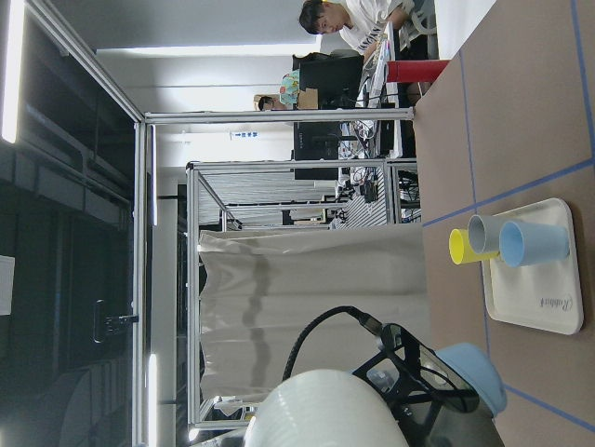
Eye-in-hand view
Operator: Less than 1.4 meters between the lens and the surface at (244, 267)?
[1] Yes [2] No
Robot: 2
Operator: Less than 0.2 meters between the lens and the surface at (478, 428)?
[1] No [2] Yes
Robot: 1
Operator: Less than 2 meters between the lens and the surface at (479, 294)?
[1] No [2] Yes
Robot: 2
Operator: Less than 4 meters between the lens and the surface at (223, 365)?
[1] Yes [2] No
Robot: 1
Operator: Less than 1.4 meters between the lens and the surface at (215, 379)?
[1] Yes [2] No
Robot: 2
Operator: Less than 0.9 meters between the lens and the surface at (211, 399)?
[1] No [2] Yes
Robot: 1
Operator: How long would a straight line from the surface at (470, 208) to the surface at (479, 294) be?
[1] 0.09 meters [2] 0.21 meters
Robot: 2
